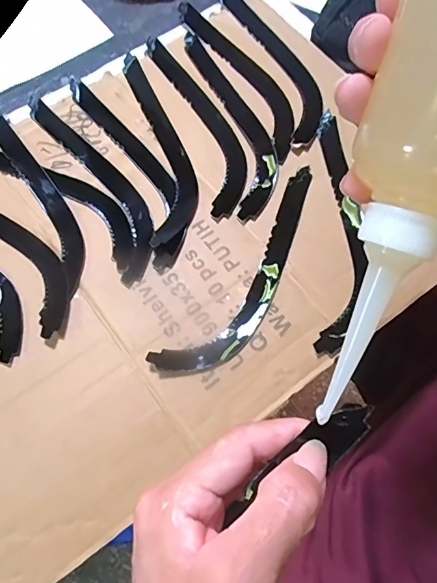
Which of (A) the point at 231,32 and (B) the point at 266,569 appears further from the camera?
(A) the point at 231,32

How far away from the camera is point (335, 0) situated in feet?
1.43

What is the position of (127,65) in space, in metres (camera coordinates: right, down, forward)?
(-0.090, -0.223, 0.445)

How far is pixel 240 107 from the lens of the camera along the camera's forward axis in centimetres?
41.5

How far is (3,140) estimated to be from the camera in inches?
16.06

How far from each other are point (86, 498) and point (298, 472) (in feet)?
0.64

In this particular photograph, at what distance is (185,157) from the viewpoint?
0.40 meters

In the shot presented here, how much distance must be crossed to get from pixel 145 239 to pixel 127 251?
1.8 centimetres

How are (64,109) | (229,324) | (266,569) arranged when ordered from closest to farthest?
(266,569) → (229,324) → (64,109)

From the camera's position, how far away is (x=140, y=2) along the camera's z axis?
49.5cm

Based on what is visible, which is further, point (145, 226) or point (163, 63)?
point (163, 63)

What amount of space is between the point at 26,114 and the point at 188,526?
40.3cm

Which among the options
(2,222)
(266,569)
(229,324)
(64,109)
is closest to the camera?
(266,569)

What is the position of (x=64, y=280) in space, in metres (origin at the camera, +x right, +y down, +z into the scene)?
(-0.122, -0.009, 0.355)

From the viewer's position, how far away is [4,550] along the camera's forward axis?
28.6 centimetres

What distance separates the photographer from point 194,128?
413 millimetres

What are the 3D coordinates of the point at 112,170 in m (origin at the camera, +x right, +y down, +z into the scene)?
(-0.092, -0.105, 0.392)

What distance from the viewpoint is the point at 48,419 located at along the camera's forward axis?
0.32 meters

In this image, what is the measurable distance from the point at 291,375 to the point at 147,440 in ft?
0.37

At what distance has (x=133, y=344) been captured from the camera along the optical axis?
0.33 m

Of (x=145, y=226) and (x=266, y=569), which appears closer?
(x=266, y=569)

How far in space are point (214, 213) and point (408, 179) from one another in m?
0.24

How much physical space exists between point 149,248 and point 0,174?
0.515ft
